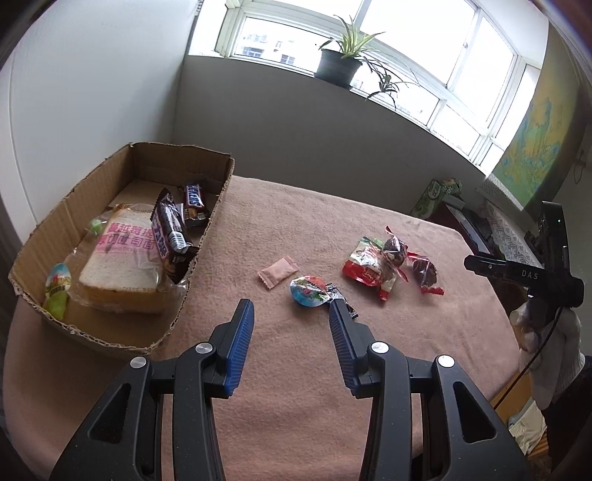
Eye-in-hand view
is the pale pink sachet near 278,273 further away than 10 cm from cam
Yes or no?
Yes.
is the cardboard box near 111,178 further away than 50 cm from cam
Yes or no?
No.
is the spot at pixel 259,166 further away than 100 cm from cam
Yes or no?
No.
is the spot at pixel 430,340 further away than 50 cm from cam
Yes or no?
No.
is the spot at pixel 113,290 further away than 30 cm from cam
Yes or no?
No.
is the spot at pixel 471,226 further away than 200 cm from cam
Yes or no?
No.
